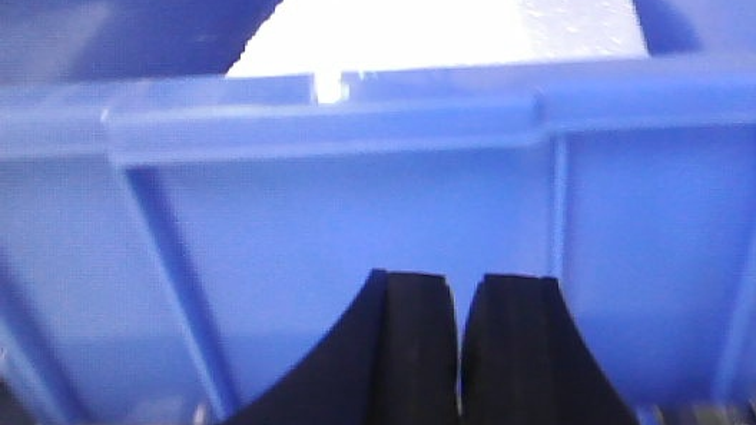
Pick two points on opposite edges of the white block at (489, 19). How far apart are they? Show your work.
Real size ≈ 24.2 cm
Edge pixels: (259, 29), (635, 14)
Size in the image = √((635 - 259)² + (29 - 14)²) = 376 px
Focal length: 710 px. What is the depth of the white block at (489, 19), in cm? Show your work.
Distance from the camera = focal length × real size / size in the image = 710 × 24.2 / 376 = 45.7 cm
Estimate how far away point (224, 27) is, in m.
0.541
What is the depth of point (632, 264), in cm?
25.2
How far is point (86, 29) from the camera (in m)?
0.346
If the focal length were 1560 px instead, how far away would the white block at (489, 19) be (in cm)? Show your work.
Distance from the camera = focal length × real size / size in the image = 1560 × 24.2 / 376 = 100.4 cm
